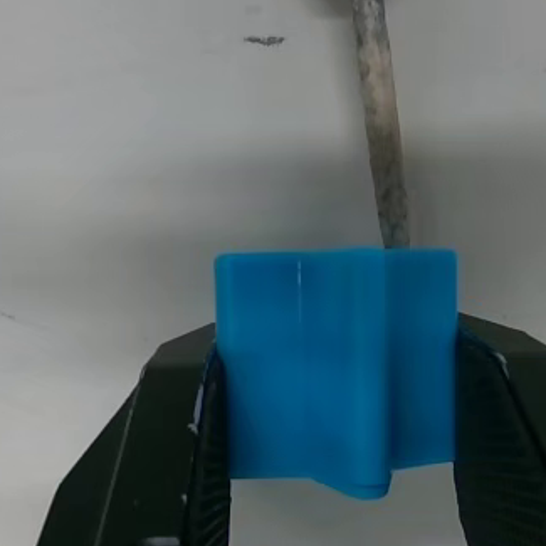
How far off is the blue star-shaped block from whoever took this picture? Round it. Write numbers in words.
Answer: Eight centimetres.
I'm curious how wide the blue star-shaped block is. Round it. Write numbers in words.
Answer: Three centimetres.
